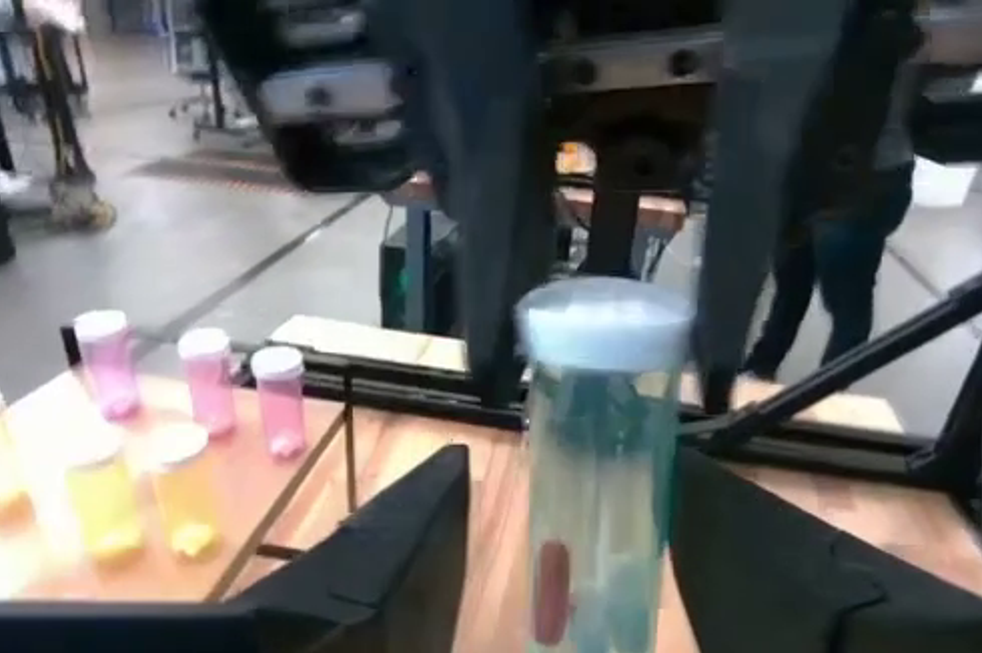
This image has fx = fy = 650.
The arm's lateral step to align the jaws with the cap near (604,331) is 0.2 centimetres to the right.
In the camera picture, the jaws need to travel toward the cap near (604,331) by going up.
Centering the tool tip on the translucent green medicine bottle near (598,501) calls for a sideways translation of 0.2 centimetres to the right.
